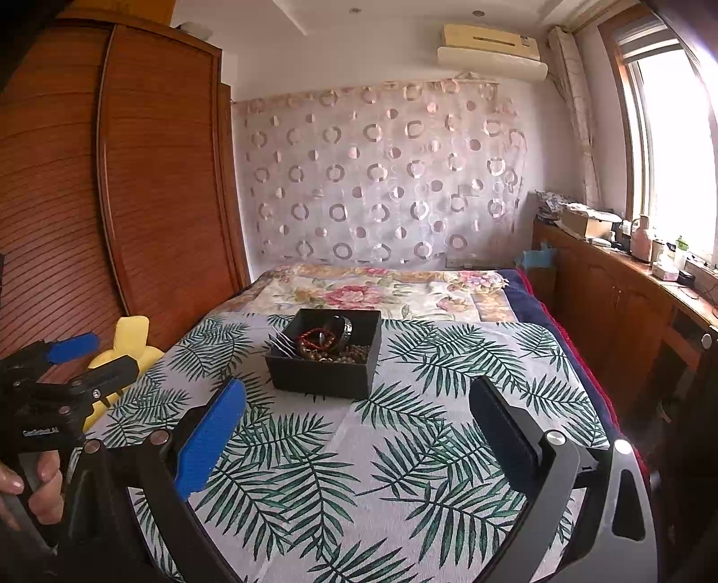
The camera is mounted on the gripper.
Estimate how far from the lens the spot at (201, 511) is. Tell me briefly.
The estimated depth of the spot at (201, 511) from the camera is 17.5 cm.
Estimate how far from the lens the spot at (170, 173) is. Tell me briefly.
The estimated depth of the spot at (170, 173) from the camera is 87.4 cm.
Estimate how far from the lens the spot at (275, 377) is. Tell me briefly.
The estimated depth of the spot at (275, 377) from the camera is 33.1 cm.
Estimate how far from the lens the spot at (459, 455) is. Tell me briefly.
The estimated depth of the spot at (459, 455) from the camera is 23.2 cm.
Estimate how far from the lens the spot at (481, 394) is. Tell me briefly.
The estimated depth of the spot at (481, 394) from the camera is 9.7 cm.
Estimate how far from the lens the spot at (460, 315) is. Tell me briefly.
The estimated depth of the spot at (460, 315) from the camera is 104.9 cm.
